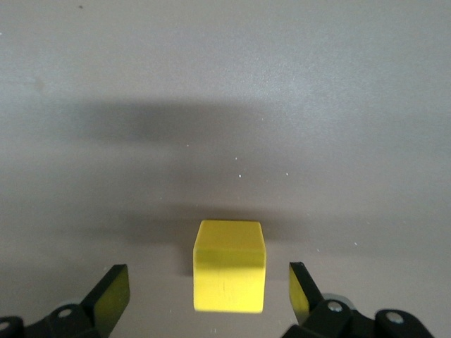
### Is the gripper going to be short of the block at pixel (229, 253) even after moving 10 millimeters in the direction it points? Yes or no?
Yes

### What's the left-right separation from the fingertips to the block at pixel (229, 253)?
Right: 12 millimeters

